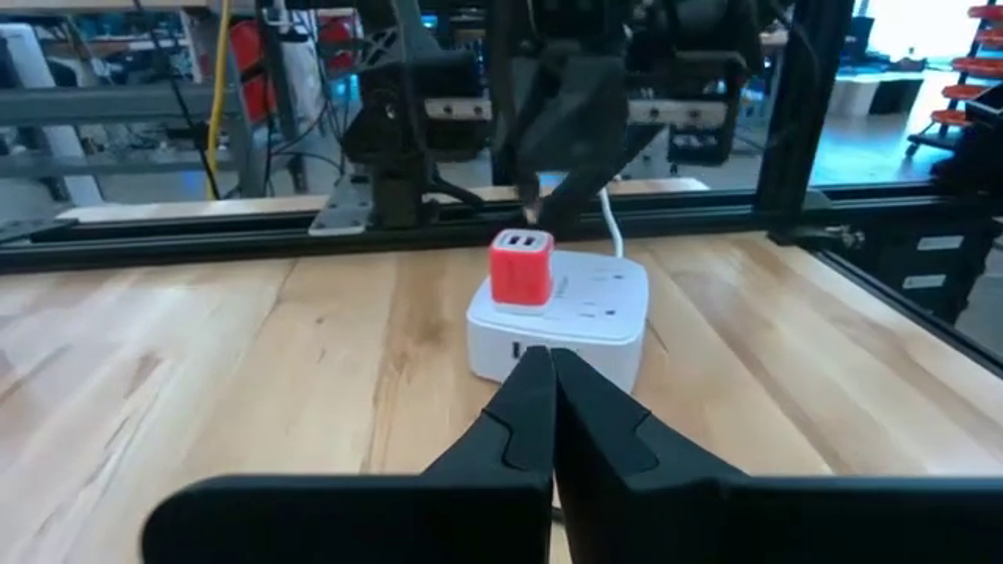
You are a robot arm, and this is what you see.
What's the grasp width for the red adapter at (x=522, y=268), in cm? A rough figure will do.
about 3 centimetres
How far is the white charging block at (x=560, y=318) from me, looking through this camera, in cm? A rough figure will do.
about 27 centimetres
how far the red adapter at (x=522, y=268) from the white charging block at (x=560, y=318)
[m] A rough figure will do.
about 0.03 metres
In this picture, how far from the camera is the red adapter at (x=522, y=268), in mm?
about 273 millimetres
